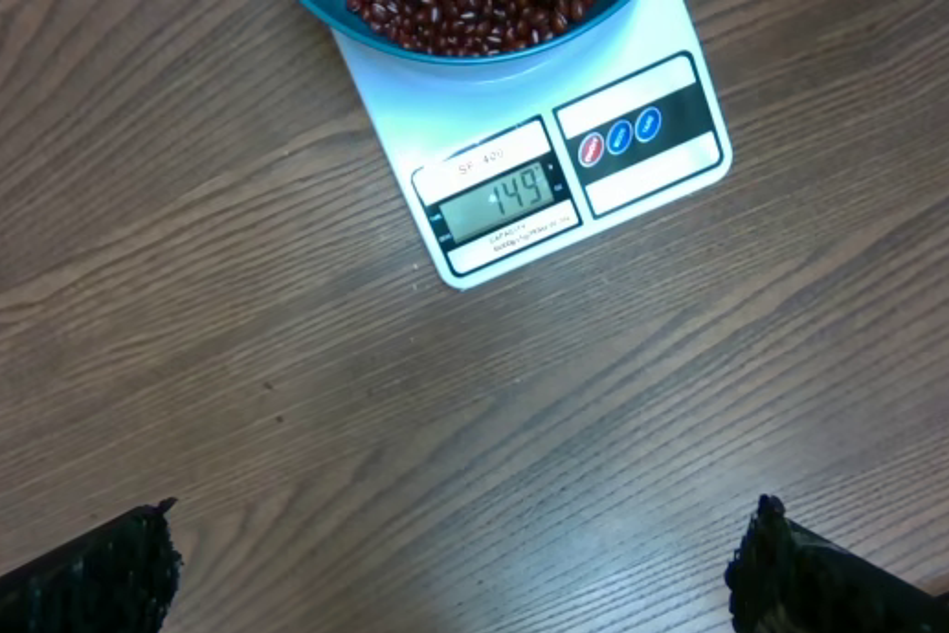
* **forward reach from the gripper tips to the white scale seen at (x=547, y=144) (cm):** 22.2
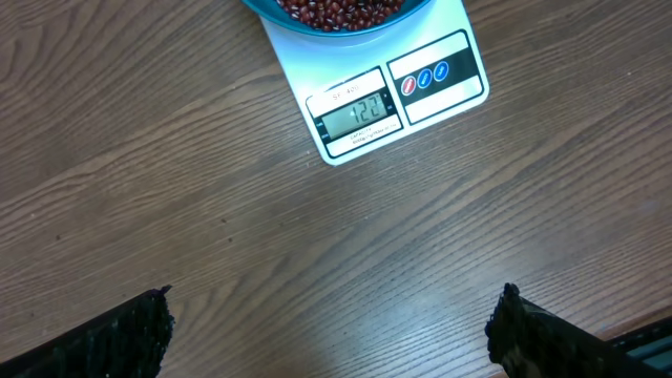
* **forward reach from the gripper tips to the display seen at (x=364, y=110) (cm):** 21.8
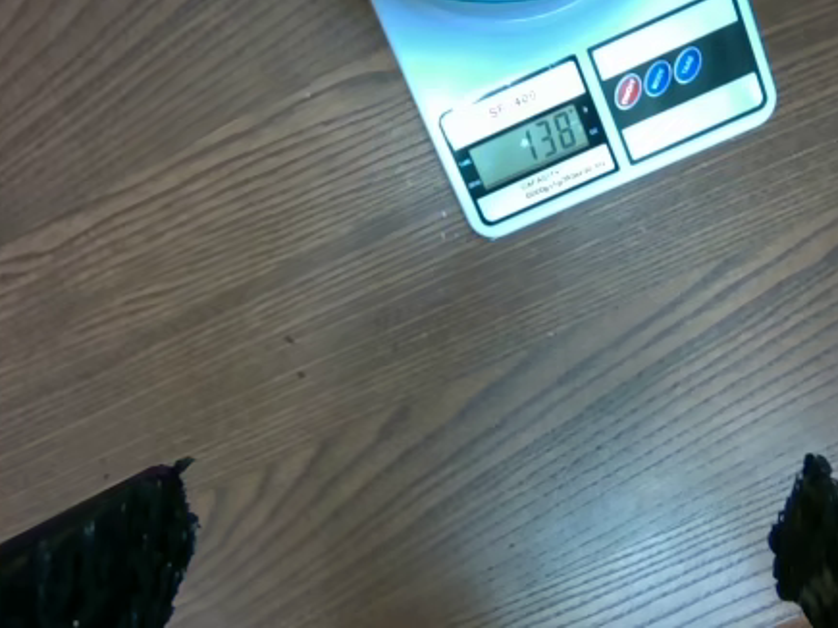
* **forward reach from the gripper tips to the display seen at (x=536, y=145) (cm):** 21.7
